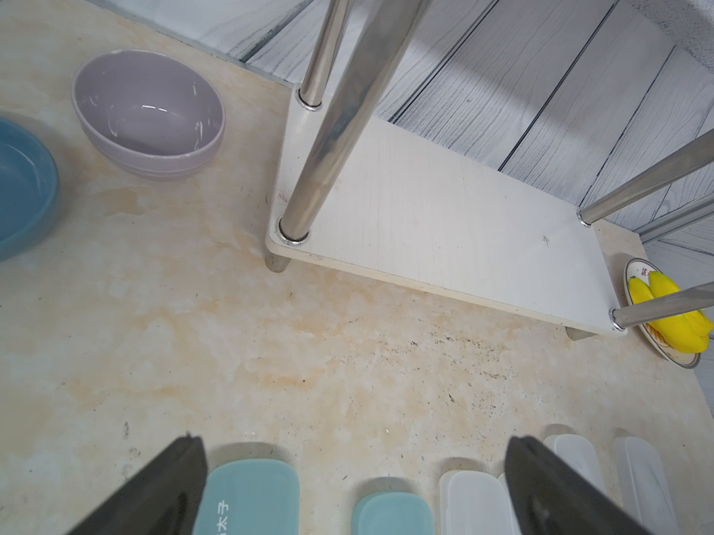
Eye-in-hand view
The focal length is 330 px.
Would the smaller lilac bowl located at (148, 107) remain out ahead of the end effector after it moves 20 inches forward? True or false?
false
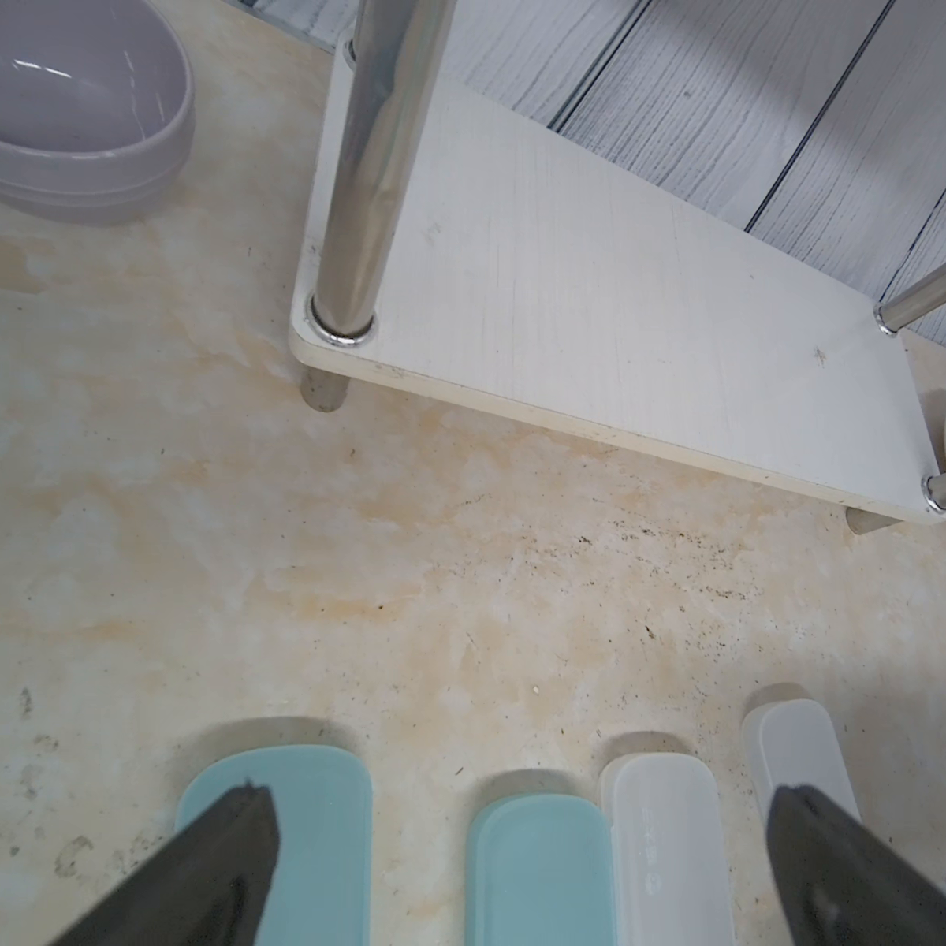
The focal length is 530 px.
Would the smaller lilac bowl located at (43, 93) remain out ahead of the end effector after it moves 4 inches forward? True or false?
true
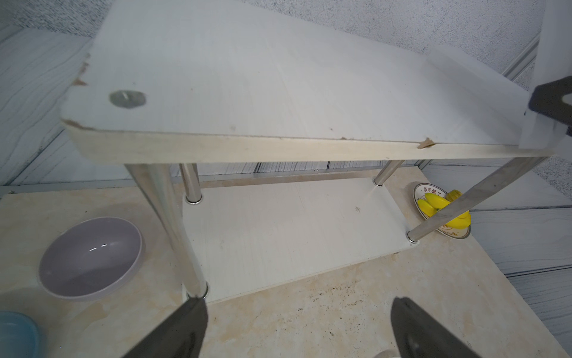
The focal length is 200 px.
Would the smaller lilac bowl located at (92, 259) remain out ahead of the end effector after it moves 2.8 inches forward? True or false?
true
